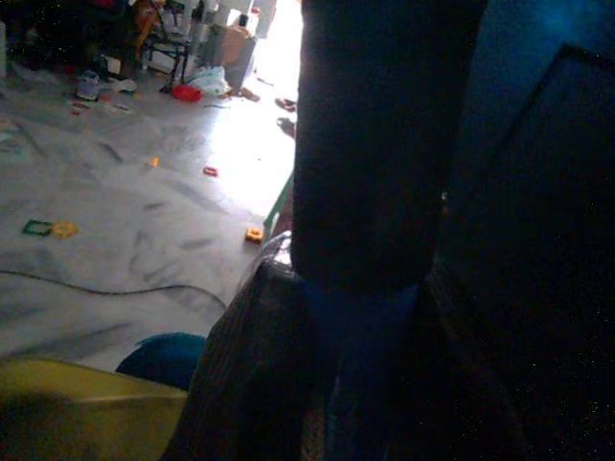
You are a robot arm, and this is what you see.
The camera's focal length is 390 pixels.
Q: Can you tell how far the spot at (553, 133) is from the camera? A rough figure will do.
A: 53 cm
Q: Compute the depth of the spot at (407, 301) in camera coordinates. A rough figure will do.
A: 7 cm
Q: From where this photo was taken, how far away is the spot at (331, 442)? A rough figure will do.
A: 7 cm
Q: Where along the depth axis is the spot at (48, 340), counting from the camera? A rough figure will do.
A: 89 cm
